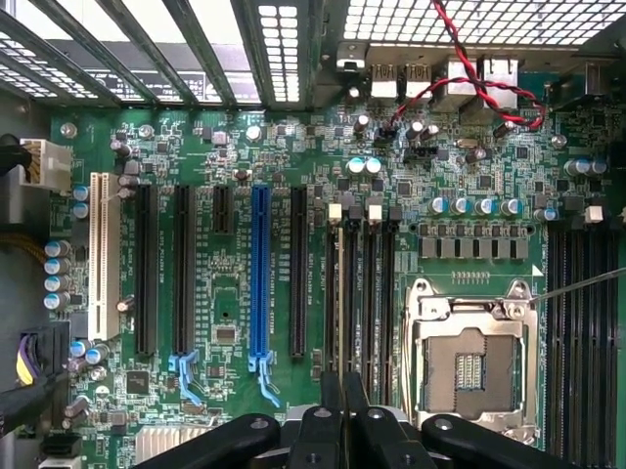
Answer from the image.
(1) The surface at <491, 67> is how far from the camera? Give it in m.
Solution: 0.183 m
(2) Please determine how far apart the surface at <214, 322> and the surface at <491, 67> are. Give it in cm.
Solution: 19.1 cm
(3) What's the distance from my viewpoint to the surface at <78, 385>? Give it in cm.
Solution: 20.8 cm
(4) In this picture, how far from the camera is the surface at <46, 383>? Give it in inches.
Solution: 6.3 in
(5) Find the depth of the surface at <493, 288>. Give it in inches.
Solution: 8.4 in
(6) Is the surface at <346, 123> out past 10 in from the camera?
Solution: nope
